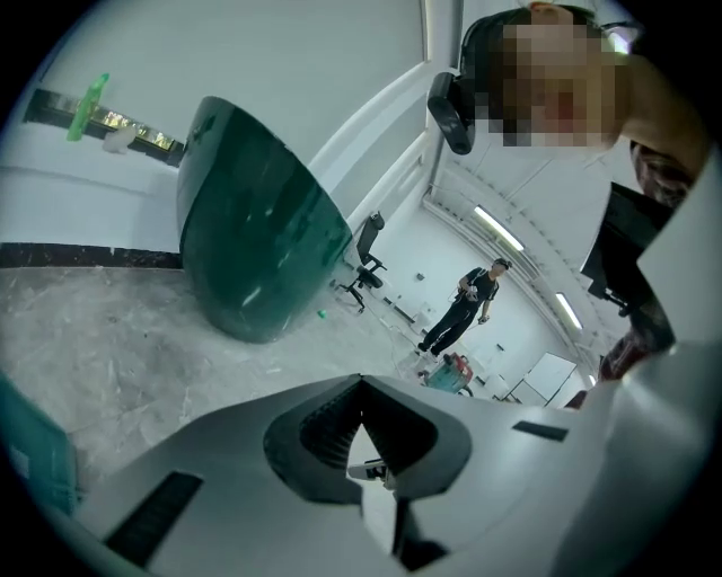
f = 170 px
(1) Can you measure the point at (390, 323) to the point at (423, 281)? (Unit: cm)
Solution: Just about 186 centimetres.
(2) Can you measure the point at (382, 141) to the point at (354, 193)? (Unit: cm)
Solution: Just about 66 centimetres.
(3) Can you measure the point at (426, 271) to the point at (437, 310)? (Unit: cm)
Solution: Just about 101 centimetres.
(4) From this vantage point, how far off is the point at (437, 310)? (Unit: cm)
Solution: About 397 centimetres from the camera.
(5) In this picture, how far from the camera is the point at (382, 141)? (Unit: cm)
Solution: 146 centimetres or so.
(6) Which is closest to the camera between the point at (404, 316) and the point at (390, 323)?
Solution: Pretty sure it's the point at (390, 323).
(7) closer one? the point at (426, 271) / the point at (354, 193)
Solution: the point at (354, 193)
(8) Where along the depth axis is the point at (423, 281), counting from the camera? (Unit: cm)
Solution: It's about 403 centimetres away.
